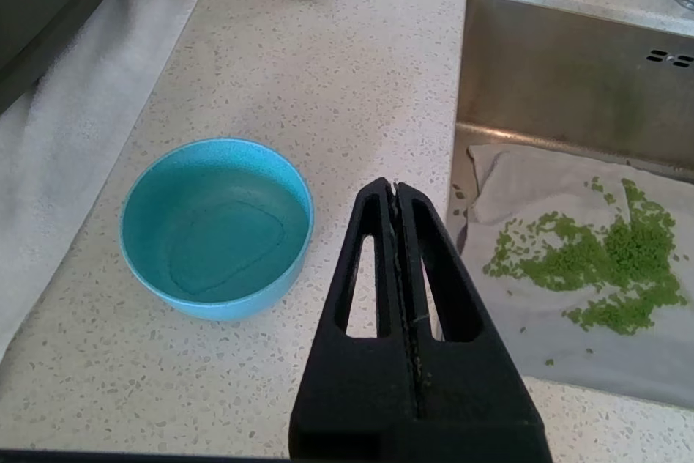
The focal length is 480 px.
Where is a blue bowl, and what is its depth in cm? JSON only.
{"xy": [217, 212], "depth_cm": 32.0}
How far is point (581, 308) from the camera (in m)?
0.54
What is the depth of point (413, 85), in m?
0.41
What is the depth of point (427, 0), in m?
0.47
